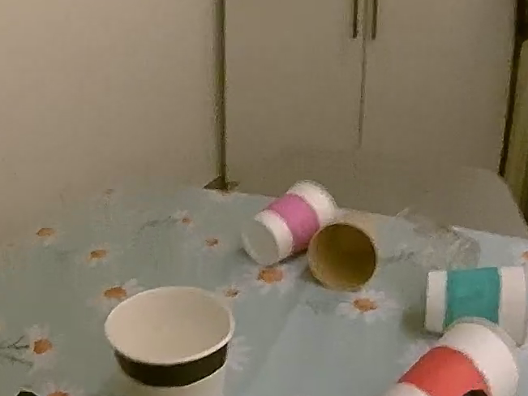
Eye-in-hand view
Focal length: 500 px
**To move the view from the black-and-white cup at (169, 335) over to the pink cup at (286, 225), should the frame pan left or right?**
right

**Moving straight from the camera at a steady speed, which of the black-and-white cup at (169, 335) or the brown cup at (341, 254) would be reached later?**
the brown cup

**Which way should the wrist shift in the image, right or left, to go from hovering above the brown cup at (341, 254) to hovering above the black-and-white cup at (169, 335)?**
left

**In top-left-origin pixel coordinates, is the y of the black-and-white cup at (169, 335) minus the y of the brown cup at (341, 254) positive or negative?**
positive

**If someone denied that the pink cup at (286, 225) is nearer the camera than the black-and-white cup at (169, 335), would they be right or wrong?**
right

